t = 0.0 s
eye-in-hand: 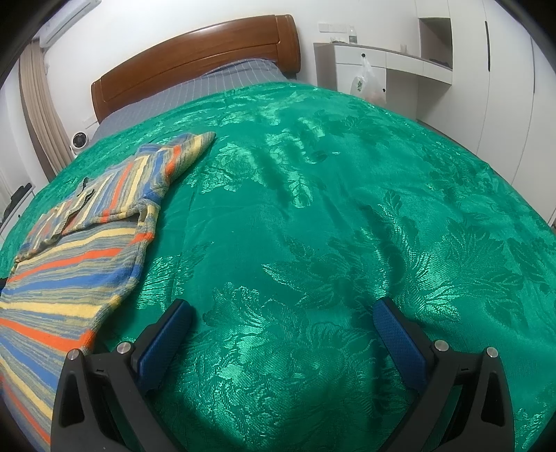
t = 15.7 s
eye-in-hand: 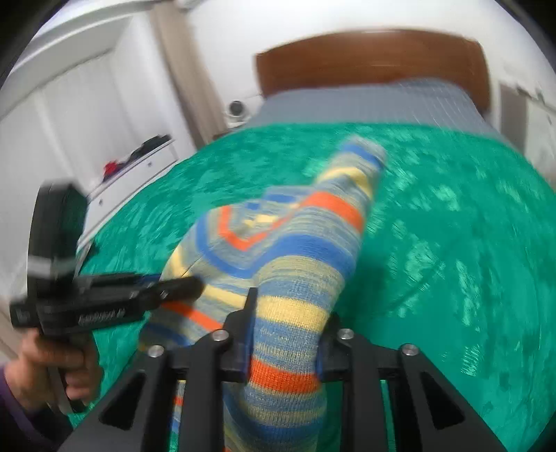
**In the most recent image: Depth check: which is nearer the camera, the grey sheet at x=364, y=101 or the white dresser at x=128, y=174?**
The grey sheet

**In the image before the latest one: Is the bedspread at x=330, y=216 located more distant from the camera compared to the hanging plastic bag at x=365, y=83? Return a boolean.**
False

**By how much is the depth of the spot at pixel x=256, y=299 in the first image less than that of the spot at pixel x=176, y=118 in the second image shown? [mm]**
1695mm

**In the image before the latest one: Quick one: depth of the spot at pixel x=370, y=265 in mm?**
102mm

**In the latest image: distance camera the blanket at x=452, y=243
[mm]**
203mm

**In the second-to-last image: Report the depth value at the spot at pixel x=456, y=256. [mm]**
87mm

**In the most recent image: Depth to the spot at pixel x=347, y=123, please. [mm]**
685mm

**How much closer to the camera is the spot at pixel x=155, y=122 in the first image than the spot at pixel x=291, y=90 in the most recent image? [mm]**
725mm

